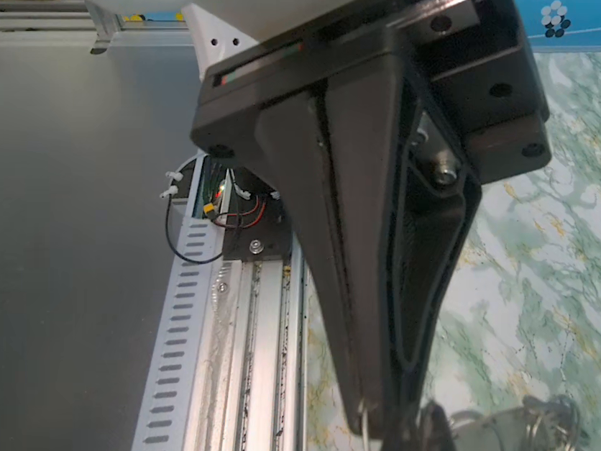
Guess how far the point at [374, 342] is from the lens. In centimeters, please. 11 cm
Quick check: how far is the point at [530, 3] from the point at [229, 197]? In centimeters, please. 56 cm
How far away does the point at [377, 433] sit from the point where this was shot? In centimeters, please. 11 cm
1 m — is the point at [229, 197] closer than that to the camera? Yes
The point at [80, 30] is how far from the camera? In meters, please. 0.79 m
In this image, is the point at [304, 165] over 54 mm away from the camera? Yes
